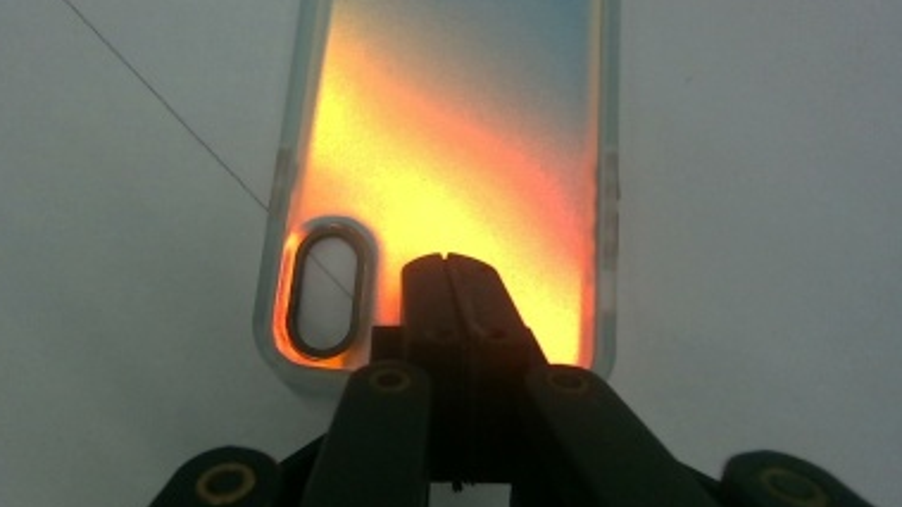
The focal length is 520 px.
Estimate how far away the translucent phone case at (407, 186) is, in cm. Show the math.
Physical size ≈ 7.9 cm
Edges: (276, 185), (616, 188)
Apparent size = sqrt((616 - 276)^2 + (188 - 185)^2) = 340 px
Distance = focal length * physical size / apparent size = 520 * 7.9 / 340 = 12.1 cm
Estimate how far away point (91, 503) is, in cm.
11.5
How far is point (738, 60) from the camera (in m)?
0.119
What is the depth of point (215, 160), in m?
0.127
